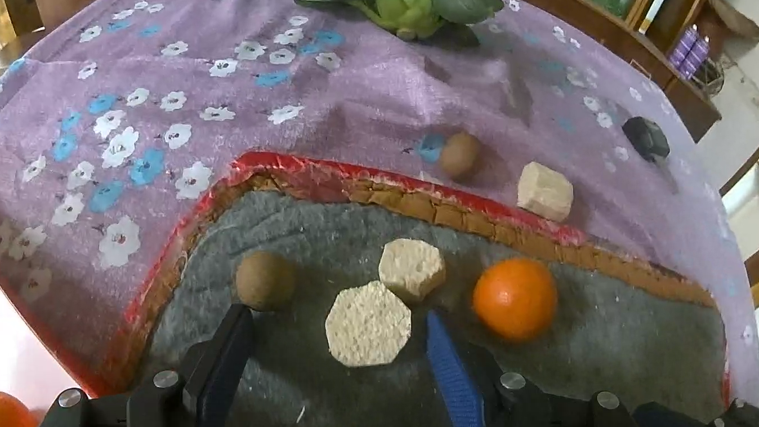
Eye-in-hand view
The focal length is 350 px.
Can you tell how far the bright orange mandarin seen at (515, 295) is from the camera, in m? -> 0.116m
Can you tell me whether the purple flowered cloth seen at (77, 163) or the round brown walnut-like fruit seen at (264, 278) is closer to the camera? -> the round brown walnut-like fruit
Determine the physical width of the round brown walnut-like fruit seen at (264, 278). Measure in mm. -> 21mm
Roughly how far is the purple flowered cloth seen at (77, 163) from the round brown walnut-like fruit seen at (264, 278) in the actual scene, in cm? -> 14.8cm
